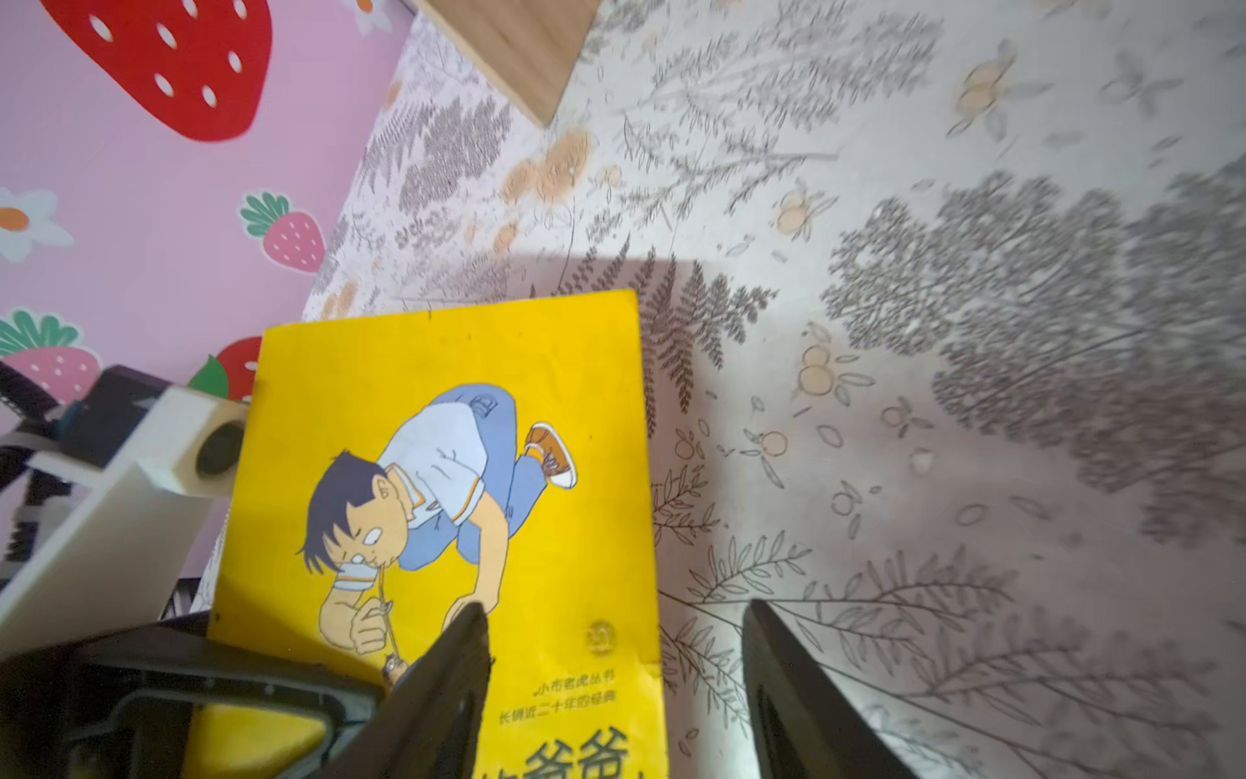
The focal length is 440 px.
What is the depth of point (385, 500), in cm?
15.0
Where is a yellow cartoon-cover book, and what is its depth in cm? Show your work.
Position in the image: (443, 472)
Opposite edges: (220, 562), (650, 534)
Apparent span = √((650 - 220)² + (562 - 534)²) = 431 px
Actual span ≈ 14.4 cm
Distance from the camera = focal length · actual span / apparent span = 440 · 14.4 / 431 = 14.7 cm
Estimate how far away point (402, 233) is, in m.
0.382
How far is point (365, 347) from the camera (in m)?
0.164
